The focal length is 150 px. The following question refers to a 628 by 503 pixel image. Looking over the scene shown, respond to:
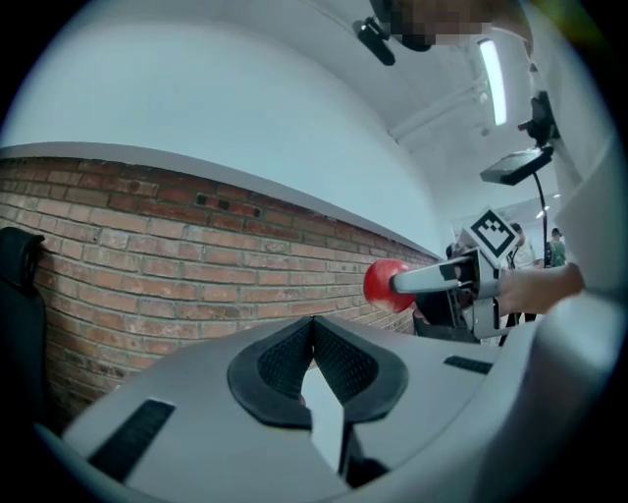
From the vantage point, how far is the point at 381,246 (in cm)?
99.1

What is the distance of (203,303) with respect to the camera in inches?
14.77

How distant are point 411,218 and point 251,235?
128.2cm

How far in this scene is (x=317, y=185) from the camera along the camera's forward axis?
52.1 cm

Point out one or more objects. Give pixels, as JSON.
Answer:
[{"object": "brick wall", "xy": [147, 246]}]

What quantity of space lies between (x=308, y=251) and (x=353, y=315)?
426 millimetres

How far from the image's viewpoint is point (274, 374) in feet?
0.218

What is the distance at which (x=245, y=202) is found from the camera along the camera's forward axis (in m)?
0.497

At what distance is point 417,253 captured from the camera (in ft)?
4.951

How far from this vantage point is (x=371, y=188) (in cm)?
77.1

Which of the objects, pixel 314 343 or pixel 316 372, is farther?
pixel 316 372

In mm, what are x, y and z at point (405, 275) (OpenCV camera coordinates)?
(109, 30, 154)

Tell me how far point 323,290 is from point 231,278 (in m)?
0.380

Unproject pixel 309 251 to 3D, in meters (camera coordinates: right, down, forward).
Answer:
(-0.011, 0.011, 0.629)

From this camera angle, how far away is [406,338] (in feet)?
0.230

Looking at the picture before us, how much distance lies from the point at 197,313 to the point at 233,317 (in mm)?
110

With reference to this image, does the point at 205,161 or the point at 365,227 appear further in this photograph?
the point at 365,227
